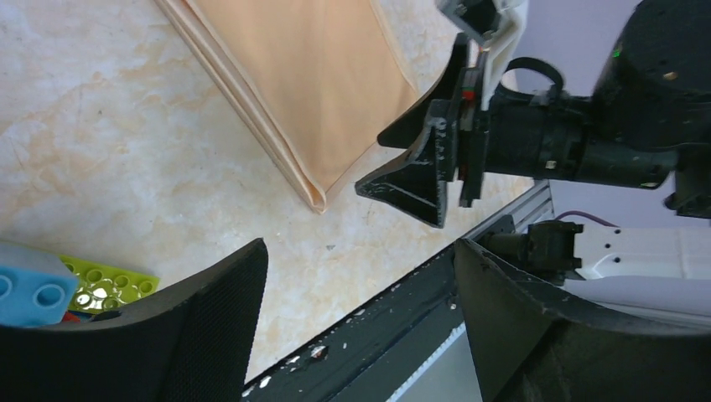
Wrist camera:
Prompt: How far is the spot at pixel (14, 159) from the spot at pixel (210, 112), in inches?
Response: 5.1

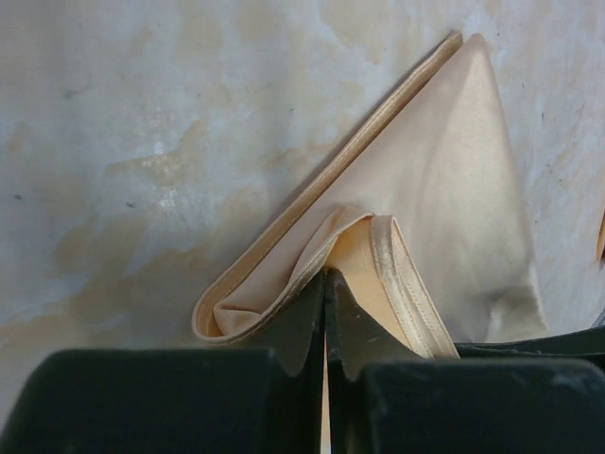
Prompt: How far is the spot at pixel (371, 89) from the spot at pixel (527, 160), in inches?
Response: 6.8

